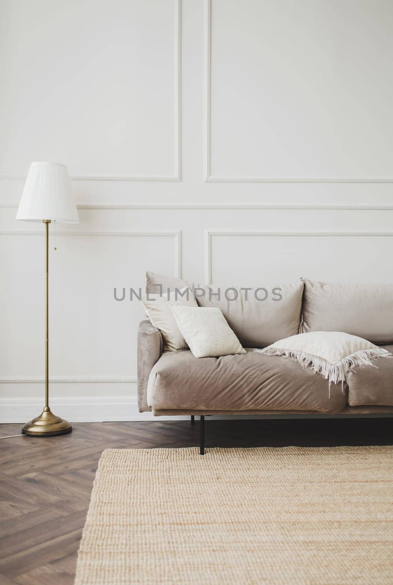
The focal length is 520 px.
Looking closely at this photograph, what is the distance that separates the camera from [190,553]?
63.4 inches

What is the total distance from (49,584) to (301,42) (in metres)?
3.32

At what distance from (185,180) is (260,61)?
91 centimetres

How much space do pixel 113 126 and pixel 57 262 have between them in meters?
0.95

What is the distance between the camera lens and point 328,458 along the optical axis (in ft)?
8.18

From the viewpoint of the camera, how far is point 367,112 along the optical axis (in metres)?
3.47

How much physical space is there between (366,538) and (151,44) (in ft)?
9.92

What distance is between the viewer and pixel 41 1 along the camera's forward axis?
10.8 ft

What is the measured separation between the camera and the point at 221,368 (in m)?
2.46

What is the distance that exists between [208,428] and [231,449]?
1.65ft

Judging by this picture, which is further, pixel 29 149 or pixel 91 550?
pixel 29 149

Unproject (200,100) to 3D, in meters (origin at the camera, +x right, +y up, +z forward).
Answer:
(0.03, 1.25, 3.39)

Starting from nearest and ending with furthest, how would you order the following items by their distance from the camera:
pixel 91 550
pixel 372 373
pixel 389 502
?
pixel 91 550 < pixel 389 502 < pixel 372 373

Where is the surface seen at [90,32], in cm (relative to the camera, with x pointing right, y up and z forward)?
(-68, 166, 332)

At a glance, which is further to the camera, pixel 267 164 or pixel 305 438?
pixel 267 164

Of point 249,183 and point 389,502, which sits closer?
point 389,502

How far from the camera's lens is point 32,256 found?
334 cm

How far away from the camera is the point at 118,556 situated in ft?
5.24

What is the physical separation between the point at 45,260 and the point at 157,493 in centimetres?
171

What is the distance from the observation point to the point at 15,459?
8.36 ft

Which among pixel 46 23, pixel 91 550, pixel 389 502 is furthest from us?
pixel 46 23

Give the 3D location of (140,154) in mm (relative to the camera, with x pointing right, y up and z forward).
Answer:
(-365, 894, 3379)

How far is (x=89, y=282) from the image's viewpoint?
3.37 metres
